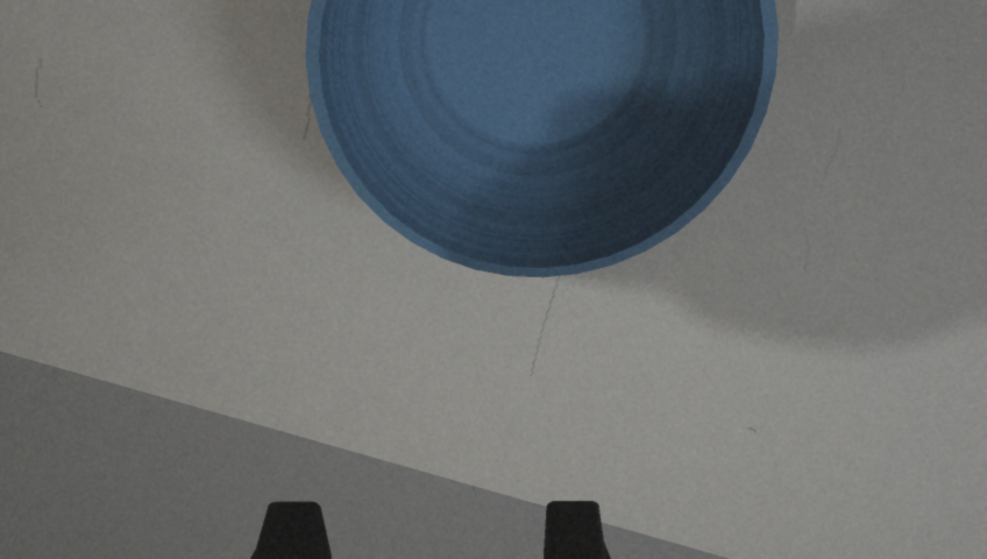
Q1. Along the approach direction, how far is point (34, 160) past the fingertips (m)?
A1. 0.122

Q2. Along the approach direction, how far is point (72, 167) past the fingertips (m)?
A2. 0.122

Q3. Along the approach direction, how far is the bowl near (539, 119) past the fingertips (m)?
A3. 0.115

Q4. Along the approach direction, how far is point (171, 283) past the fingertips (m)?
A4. 0.120

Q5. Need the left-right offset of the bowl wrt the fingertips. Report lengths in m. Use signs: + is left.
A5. -0.022

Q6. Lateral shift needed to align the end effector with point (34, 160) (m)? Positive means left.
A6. +0.125

